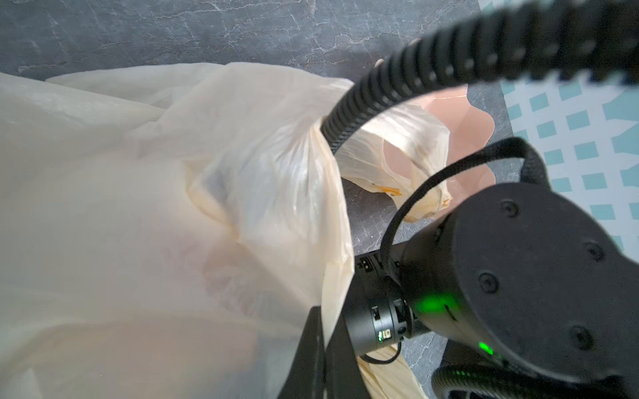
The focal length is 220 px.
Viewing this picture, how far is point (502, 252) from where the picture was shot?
0.084 m

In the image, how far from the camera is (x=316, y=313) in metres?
0.087

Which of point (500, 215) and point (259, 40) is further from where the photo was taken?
point (259, 40)

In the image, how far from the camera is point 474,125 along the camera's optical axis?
0.381 meters

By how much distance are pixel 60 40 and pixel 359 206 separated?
36.8 centimetres

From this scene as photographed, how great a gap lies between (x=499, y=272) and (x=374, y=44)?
401mm

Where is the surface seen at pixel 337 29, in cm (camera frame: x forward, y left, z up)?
(35.2, -2.5, 24.5)

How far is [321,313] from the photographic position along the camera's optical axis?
0.086 meters

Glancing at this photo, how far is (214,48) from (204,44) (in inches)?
0.43

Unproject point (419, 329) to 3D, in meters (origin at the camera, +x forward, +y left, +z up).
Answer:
(0.137, -0.060, -0.077)

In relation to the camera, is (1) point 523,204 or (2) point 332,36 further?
(2) point 332,36

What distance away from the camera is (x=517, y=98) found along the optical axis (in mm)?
548

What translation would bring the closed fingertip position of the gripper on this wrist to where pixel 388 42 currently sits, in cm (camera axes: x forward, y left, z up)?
(30.0, -12.0, 30.3)

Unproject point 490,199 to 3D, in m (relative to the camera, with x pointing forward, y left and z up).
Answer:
(0.088, -0.067, -0.002)

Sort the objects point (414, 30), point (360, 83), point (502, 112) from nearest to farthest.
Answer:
point (360, 83) → point (414, 30) → point (502, 112)

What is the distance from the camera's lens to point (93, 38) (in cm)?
22.7

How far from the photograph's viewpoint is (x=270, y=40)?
305 millimetres

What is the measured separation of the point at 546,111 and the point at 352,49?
482mm

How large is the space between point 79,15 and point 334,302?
353mm

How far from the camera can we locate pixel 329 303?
8.6 cm

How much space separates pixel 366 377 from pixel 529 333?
179mm

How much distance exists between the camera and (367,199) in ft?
1.113

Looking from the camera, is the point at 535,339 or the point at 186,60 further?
the point at 186,60

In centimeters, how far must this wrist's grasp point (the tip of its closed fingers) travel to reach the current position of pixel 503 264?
7.4

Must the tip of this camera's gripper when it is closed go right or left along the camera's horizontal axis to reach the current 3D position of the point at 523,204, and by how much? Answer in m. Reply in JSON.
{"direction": "right", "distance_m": 0.078}

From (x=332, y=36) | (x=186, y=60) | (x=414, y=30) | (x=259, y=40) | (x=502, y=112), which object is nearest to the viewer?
(x=186, y=60)

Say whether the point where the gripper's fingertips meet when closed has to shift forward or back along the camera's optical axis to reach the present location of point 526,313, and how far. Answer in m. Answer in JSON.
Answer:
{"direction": "back", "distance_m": 0.017}
